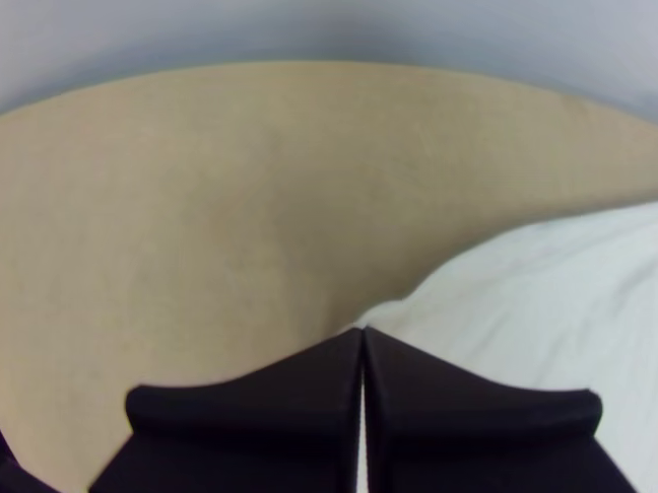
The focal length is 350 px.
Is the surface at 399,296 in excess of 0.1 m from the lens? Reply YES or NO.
YES
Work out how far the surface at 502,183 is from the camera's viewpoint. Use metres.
0.224 m
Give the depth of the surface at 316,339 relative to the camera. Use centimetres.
18.1 cm
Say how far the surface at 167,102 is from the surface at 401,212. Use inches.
6.6 in
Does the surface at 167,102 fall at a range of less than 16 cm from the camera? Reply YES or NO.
NO
